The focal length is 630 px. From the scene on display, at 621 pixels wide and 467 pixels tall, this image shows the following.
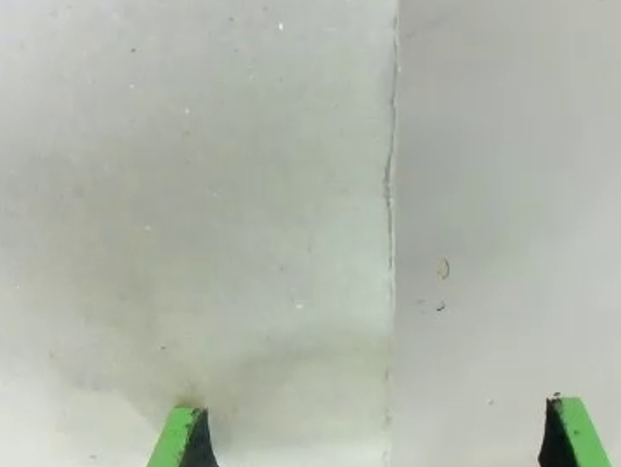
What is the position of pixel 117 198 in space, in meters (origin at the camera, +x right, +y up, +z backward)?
(-0.041, 0.007, -0.130)

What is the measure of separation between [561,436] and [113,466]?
10.8cm

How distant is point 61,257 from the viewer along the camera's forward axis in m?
0.122

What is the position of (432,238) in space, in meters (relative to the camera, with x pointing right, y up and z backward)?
(0.059, -0.002, -0.301)

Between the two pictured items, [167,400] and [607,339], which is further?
[607,339]

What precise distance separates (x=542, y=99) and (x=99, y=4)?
0.240 m

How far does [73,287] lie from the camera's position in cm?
12.6

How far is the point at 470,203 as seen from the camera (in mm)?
300

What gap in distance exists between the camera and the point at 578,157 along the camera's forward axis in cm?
31.0

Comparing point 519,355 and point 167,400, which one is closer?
point 167,400

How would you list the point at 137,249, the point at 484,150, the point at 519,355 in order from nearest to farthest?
the point at 137,249
the point at 484,150
the point at 519,355

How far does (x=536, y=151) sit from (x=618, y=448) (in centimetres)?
28.4

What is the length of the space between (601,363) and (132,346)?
344 mm

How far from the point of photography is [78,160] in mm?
115

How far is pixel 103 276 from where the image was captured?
130 mm

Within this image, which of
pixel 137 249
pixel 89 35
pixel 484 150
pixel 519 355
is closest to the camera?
pixel 89 35

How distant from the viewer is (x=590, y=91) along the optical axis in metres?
0.296

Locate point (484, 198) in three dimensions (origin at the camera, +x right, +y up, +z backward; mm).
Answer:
(86, 17, -301)

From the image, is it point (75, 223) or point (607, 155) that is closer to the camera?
point (75, 223)

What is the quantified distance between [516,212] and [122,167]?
0.233 meters

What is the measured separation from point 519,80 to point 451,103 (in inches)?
1.51

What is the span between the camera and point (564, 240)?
330mm

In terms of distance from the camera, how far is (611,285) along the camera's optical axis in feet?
1.172
